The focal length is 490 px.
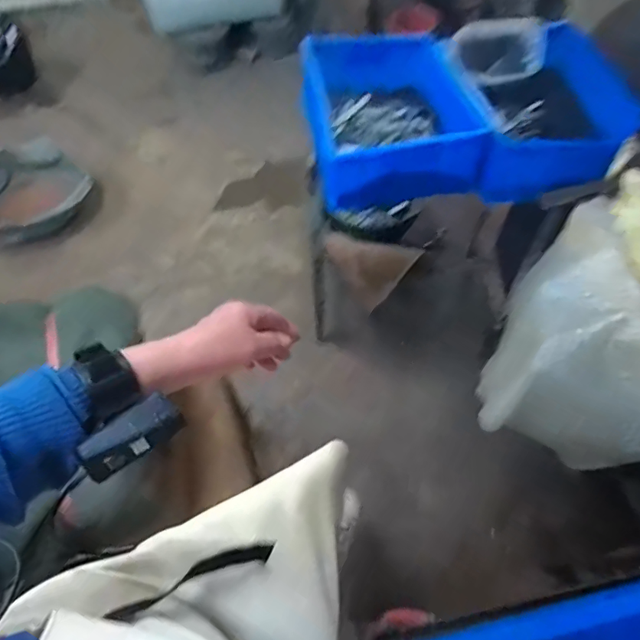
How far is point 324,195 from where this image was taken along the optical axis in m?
0.96

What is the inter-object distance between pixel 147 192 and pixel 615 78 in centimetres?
156.0

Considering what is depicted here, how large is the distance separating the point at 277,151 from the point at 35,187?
114.2 cm

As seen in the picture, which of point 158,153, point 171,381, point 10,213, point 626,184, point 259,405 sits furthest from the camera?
point 158,153

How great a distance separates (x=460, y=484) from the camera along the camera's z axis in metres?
1.25

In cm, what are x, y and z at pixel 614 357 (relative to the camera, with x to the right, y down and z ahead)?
(42.9, 5.5, 70.6)

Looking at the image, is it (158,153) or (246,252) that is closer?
(246,252)

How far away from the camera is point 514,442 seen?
1.22 meters

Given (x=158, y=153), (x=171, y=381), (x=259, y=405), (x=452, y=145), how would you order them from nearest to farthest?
(x=171, y=381)
(x=452, y=145)
(x=259, y=405)
(x=158, y=153)

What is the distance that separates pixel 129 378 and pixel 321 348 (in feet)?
3.32

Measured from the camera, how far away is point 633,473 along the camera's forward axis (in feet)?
3.40

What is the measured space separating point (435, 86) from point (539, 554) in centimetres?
113.1

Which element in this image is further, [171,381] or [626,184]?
[626,184]

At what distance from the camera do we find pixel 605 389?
72.5cm

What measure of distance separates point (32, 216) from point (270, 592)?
1.68 m

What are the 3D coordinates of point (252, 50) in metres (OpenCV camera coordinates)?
(-0.318, -1.268, 2.279)

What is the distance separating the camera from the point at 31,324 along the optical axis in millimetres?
720

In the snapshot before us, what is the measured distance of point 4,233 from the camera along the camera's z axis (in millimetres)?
1650

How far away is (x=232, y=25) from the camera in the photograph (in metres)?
2.25

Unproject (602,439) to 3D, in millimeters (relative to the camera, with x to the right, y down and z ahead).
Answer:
(437, 184, 751)

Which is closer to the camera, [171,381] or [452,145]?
[171,381]

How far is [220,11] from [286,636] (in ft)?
9.02

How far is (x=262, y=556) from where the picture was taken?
53.2 centimetres
